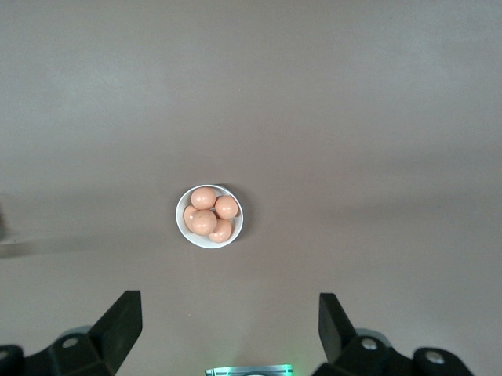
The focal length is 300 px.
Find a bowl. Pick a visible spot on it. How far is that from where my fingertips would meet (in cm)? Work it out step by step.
Where the fingertips would meet: at (233, 299), depth ≈ 16.4 cm
Bowl: at (196, 239), depth ≈ 55.1 cm
Ahead = object depth - fingertip depth = 55.1 - 16.4 = 38.7 cm
Right of the fingertips ≈ -9.2 cm
Down from the fingertips ≈ 3.1 cm
Total distance = sqrt(ahead^2 + right^2 + down^2) = sqrt(38.7^2 + (-9.2)^2 + 3.1^2) = 39.9 cm
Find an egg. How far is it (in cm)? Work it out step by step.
Location: (222, 233)
Opposite edges: (215, 242), (228, 220)
Size in the image = sqrt((228 - 215)^2 + (242 - 220)^2) = 26 px
Actual size ≈ 4.5 cm
Depth = focal length * actual size / size in the image = 300 * 4.5 / 26 = 51.9 cm
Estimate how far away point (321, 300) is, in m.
0.141
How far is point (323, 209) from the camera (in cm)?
56.9
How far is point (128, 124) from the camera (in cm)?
54.3
